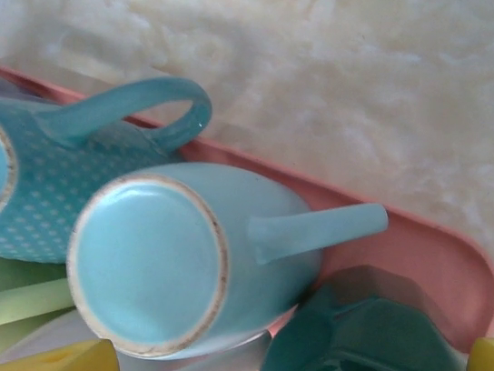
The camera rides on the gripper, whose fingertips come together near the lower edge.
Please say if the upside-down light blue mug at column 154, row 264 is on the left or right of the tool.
Left

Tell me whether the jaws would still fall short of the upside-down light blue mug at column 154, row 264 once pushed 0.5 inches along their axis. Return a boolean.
True

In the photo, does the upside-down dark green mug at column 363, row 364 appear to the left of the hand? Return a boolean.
False

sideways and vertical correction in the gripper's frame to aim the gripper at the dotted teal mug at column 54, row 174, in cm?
Left 8.8 centimeters and up 3.1 centimeters

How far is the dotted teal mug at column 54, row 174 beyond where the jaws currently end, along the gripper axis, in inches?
Around 2.3 inches

